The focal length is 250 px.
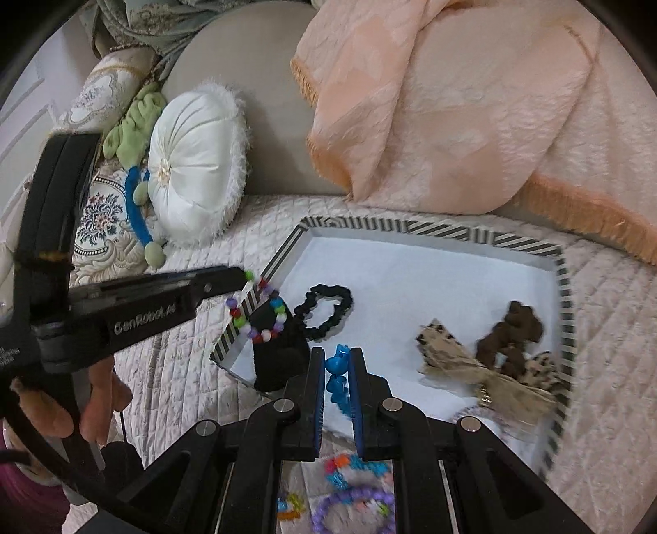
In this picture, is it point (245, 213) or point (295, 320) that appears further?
point (245, 213)

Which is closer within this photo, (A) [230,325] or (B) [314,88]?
(A) [230,325]

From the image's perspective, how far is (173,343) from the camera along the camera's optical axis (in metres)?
0.338

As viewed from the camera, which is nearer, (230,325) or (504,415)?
(504,415)

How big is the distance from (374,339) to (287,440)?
0.180m

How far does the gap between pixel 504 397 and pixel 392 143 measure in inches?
12.56

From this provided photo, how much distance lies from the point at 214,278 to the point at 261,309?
0.119m

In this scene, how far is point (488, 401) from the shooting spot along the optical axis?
0.513 ft

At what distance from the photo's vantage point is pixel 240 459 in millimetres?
49

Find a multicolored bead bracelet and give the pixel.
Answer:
(262,314)

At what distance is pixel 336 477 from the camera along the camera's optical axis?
0.540ft

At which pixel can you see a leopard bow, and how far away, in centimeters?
(484,369), 15.7 centimeters

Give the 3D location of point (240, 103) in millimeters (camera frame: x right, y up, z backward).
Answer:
(-170, 355, -359)

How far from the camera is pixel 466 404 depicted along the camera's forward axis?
16.8 cm

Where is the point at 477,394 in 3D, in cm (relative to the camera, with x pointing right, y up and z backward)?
(11.8, -8.3, -16.7)

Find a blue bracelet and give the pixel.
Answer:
(336, 365)

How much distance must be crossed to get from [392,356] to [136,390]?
39.3cm

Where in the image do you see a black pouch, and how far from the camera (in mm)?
(279, 357), 222 mm

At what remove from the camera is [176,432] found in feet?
0.765

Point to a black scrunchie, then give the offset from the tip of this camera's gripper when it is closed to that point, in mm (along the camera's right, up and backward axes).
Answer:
[328,306], offset (-3, 20, -146)

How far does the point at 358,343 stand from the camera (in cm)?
23.7

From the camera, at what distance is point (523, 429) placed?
0.441 ft
